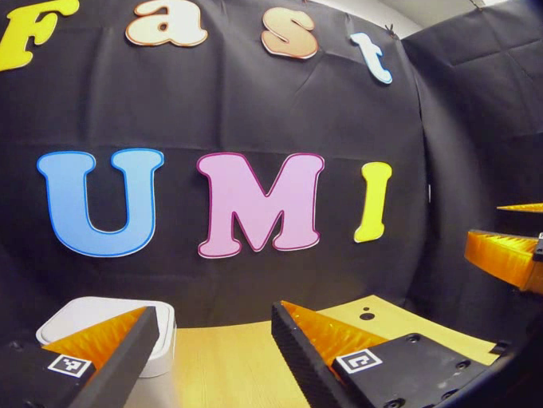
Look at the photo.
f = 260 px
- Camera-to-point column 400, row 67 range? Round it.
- Maybe 88 cm.
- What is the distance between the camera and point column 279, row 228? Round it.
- Somewhere near 72 cm.
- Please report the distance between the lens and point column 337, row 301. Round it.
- Its depth is about 86 cm.
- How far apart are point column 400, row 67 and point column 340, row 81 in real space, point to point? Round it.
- That's roughly 42 cm.
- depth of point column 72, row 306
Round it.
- I'd say 33 cm.
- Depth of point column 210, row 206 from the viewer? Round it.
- Estimated at 63 cm.
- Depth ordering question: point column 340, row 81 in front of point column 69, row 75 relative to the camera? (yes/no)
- no
